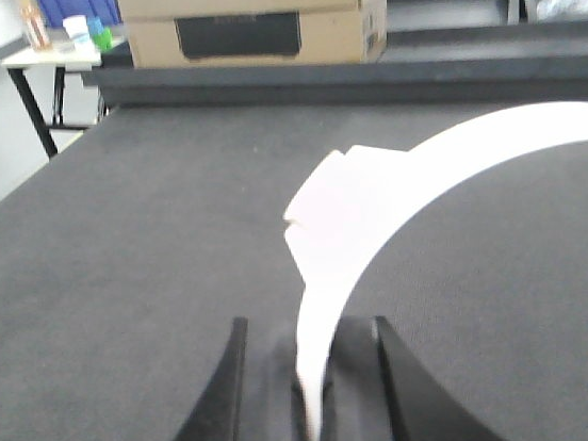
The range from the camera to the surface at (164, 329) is 566mm.
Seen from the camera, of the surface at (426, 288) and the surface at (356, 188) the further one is the surface at (426, 288).
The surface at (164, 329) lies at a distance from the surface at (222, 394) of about 500mm.
